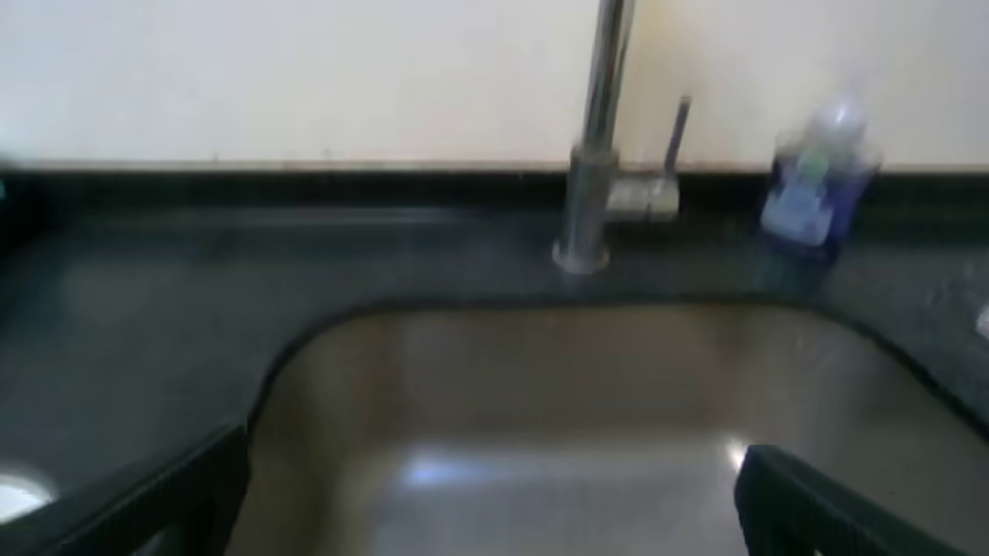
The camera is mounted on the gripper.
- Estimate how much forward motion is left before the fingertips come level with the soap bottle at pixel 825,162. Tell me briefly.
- Still 0.328 metres.
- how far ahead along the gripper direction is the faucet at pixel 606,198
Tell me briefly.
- Estimated 0.284 metres.
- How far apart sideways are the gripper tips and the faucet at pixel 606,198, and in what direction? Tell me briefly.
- Something like 0.064 metres to the right.
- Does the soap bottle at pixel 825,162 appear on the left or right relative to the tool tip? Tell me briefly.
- From what I can see, right.
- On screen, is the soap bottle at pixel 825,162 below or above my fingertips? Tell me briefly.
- In the shot, the soap bottle at pixel 825,162 is above the fingertips.
